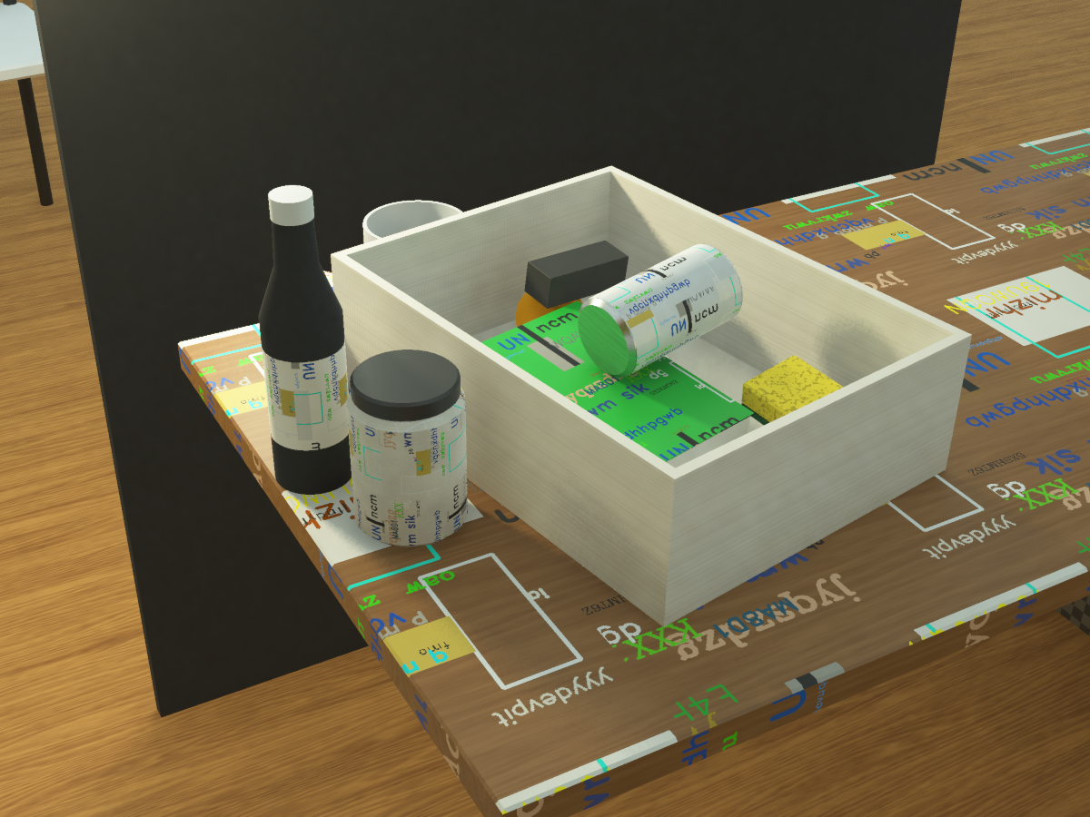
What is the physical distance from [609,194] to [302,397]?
412 millimetres

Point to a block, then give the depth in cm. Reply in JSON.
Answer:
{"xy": [575, 273], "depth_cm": 120.2}

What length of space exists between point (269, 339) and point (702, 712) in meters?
0.398

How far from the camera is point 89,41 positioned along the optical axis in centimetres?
145.4

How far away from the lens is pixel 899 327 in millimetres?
1100

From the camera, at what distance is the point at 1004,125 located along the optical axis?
3799mm

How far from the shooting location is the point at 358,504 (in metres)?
1.029

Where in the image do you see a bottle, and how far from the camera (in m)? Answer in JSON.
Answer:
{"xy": [303, 354], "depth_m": 1.021}

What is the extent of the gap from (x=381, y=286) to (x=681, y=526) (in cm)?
33.1

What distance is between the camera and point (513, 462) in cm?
104.3

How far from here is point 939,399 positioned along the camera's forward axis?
1.070 meters

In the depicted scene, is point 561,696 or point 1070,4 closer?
point 561,696

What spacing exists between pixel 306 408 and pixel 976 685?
4.187 ft

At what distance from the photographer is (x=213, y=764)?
6.064 ft

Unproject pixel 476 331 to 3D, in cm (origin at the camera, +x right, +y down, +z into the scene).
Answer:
(-6.1, -6.8, 128.8)

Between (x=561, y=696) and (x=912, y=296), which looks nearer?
(x=561, y=696)

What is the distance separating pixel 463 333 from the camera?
3.448ft

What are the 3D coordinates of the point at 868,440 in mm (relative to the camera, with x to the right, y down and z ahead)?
(231, 23, 1029)

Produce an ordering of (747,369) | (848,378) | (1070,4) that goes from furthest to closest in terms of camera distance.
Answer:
(1070,4)
(747,369)
(848,378)
